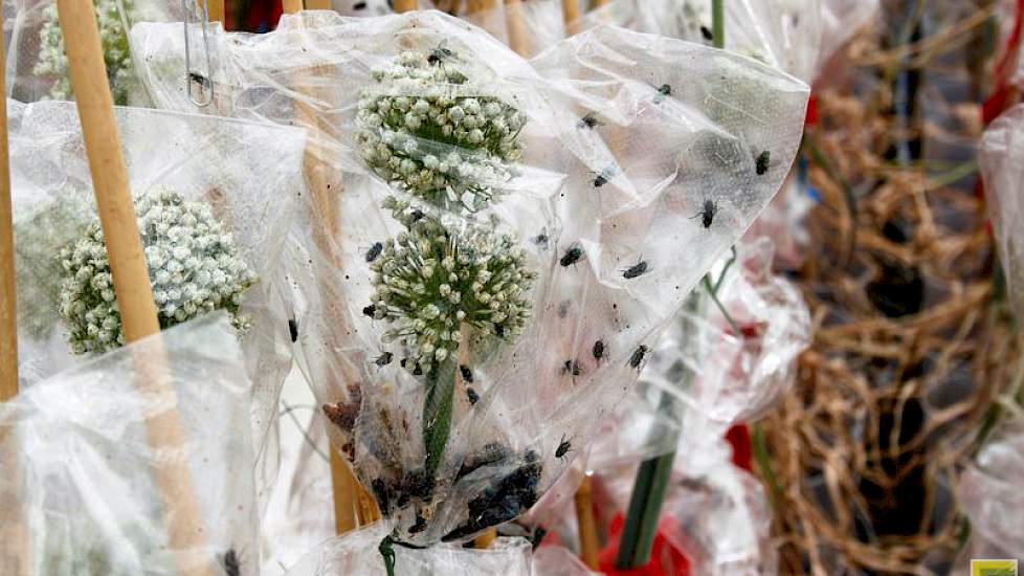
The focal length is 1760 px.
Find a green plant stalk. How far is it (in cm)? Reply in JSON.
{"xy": [653, 478], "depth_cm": 73.5}
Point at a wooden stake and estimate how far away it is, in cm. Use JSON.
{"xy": [586, 524], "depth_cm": 74.0}
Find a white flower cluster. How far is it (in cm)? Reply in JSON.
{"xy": [172, 267], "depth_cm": 53.7}
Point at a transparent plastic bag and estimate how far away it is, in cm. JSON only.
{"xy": [546, 211], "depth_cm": 58.2}
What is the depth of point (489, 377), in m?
0.586
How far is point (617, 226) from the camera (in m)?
0.605
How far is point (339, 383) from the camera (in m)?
0.598
